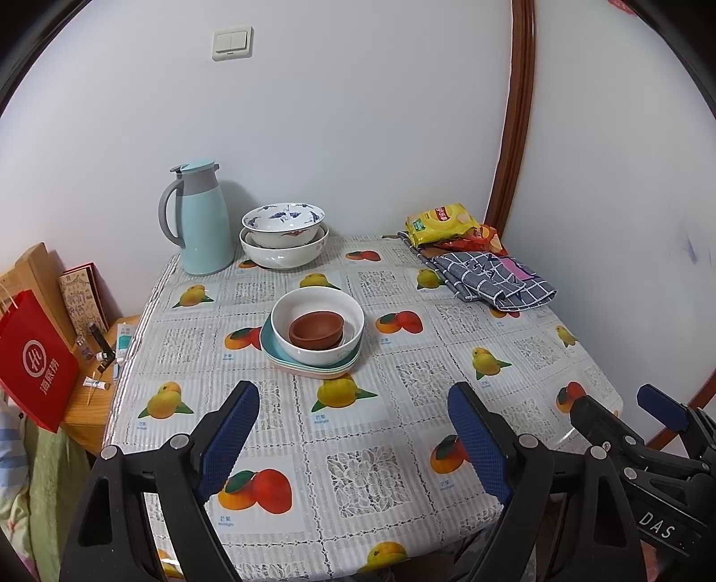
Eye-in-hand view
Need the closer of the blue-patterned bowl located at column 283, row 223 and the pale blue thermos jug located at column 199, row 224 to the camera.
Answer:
the pale blue thermos jug
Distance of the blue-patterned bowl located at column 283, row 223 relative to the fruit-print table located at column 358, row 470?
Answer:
0.558 m
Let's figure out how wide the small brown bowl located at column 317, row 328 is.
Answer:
0.072 m
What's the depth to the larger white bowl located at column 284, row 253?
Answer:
0.505 m
